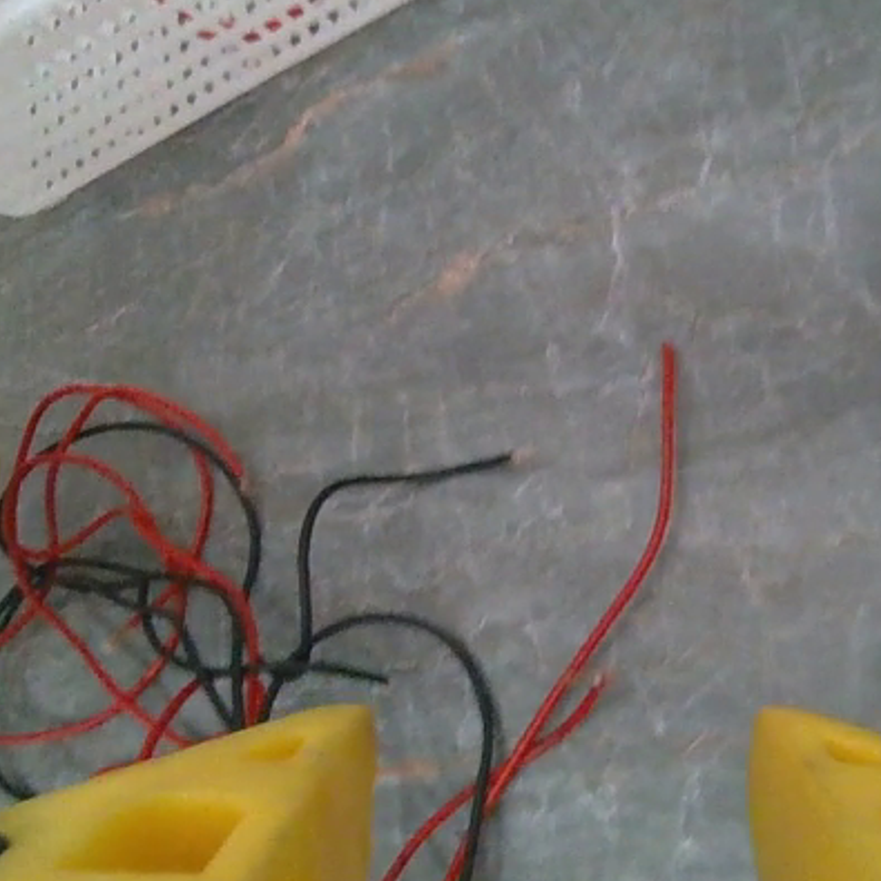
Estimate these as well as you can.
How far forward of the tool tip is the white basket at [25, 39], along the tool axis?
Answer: About 24.7cm along the axis.
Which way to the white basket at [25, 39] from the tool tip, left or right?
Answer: The white basket at [25, 39]? left.
